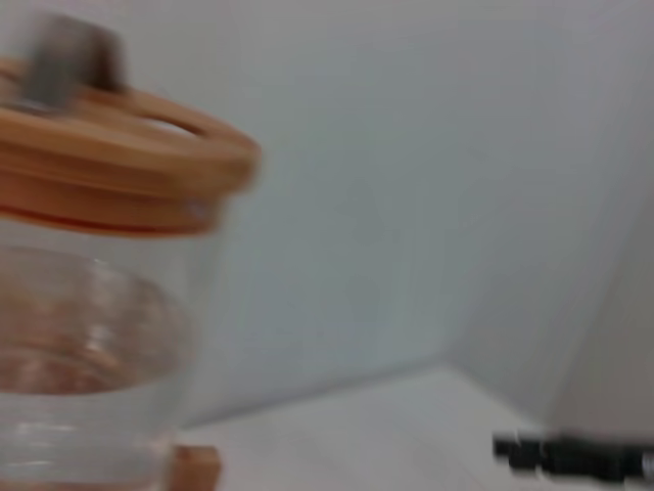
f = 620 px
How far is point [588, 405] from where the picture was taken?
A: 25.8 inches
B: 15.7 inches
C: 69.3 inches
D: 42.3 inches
D
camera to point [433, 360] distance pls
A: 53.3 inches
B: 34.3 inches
B
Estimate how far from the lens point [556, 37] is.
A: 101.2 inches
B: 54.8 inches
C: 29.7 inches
C
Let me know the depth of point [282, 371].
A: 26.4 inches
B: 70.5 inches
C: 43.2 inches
A
